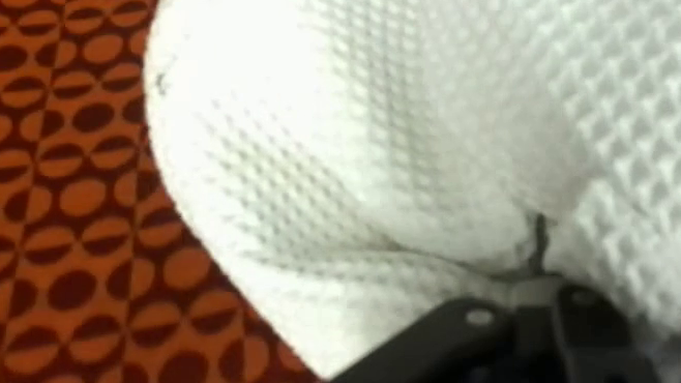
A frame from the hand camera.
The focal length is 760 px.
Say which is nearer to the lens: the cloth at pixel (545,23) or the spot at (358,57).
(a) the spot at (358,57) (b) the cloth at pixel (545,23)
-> b
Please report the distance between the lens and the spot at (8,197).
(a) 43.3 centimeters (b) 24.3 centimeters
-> b
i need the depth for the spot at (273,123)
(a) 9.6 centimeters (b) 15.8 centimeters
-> b
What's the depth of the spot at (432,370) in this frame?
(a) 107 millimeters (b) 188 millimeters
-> a
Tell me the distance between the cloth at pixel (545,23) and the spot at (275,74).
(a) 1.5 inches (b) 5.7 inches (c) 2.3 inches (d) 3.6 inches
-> c
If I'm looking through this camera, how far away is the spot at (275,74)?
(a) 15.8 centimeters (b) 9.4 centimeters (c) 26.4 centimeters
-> a
